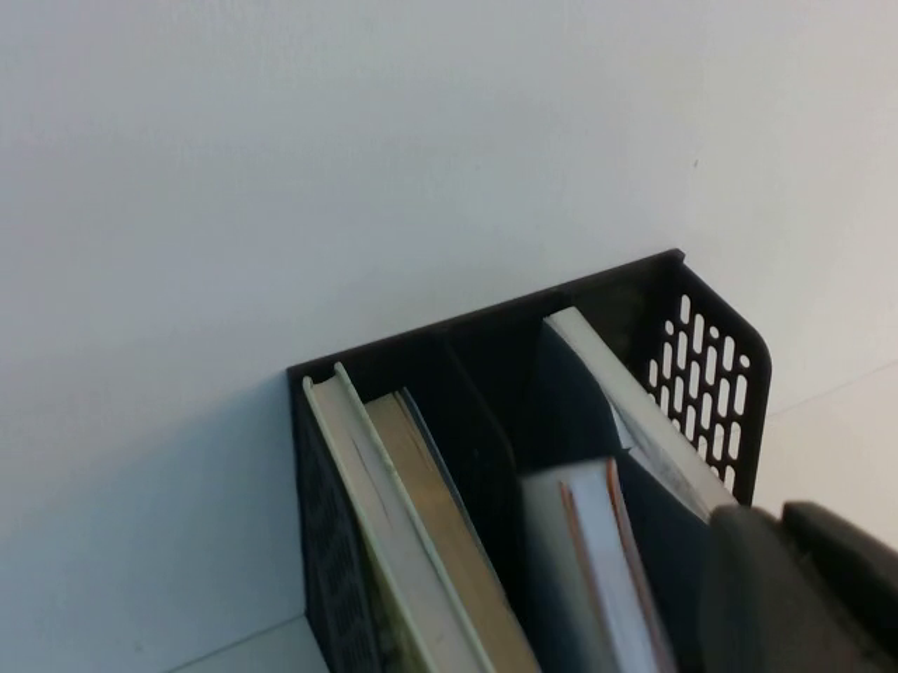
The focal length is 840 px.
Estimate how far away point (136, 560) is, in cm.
47.8
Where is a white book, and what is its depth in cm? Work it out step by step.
Position in the image: (441, 634)
Edge pixels: (366, 539), (411, 517)
Size in pixels = √((411 − 366)² + (539 − 517)²) = 50 px
Actual size ≈ 2.1 cm
Distance from the camera = focal length × actual size ÷ size in pixels = 840 × 2.1 ÷ 50 = 35.3 cm
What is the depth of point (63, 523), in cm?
42.6
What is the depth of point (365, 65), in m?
0.320
